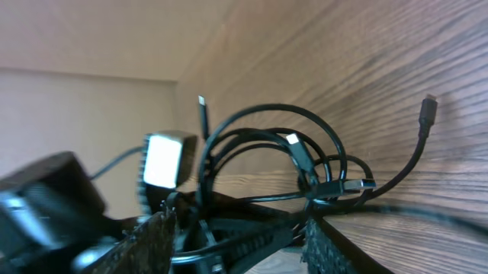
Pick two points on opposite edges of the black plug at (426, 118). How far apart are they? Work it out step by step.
Actual span ≈ 4.0 cm
Opposite edges: (423, 137), (431, 95)
Span in pixels = √((431 − 423)² + (137 − 95)²) = 43 px
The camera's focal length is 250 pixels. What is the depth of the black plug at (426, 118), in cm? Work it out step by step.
Depth = focal length × actual span ÷ span in pixels = 250 × 4.0 ÷ 43 = 23.3 cm
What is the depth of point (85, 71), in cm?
84.9
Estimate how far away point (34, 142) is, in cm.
79.2
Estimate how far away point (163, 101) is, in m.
1.01
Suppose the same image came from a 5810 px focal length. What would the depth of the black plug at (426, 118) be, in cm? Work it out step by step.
Depth = focal length × actual span ÷ span in pixels = 5810 × 4.0 ÷ 43 = 540.5 cm
